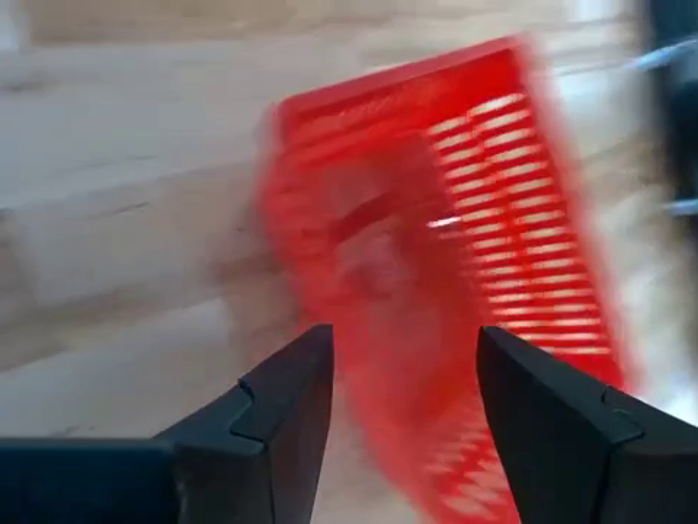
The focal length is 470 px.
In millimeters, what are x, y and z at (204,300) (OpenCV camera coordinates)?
(-50, 14, 167)

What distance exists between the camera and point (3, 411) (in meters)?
0.14

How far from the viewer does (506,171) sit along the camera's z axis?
21.4 centimetres

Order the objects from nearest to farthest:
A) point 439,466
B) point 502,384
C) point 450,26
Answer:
1. point 502,384
2. point 439,466
3. point 450,26

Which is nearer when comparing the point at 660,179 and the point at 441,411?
the point at 441,411

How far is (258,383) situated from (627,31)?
38.4 cm

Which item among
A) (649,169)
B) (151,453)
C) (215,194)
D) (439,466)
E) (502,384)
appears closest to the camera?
(151,453)

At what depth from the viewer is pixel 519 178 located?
0.21 m

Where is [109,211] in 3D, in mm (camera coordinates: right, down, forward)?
(-77, -16, 154)

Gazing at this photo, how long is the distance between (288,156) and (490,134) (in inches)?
3.76

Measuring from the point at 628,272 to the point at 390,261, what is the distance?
0.20 m

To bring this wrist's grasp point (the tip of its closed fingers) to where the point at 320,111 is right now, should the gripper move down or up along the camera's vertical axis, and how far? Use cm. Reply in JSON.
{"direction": "up", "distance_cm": 7.6}

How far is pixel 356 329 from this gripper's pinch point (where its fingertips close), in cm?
8.5

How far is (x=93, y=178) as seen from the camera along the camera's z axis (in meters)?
0.15

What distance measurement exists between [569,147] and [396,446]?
0.21 m

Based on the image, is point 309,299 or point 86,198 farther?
point 309,299

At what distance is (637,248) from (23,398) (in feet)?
1.14

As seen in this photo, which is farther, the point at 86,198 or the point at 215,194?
the point at 215,194

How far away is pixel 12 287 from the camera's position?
14.0 cm

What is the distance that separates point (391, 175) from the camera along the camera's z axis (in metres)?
0.21

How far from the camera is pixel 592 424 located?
61 millimetres

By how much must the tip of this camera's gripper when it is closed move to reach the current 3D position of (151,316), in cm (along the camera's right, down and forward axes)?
(-8.0, -0.2, 4.9)

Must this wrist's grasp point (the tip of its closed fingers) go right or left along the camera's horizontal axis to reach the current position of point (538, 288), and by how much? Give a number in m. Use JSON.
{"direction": "right", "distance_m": 0.075}

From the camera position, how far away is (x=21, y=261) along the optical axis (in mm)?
142

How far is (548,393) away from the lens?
2.82 inches

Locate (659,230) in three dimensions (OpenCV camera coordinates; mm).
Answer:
(227, -23, 332)

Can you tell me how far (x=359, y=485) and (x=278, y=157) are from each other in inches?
5.32
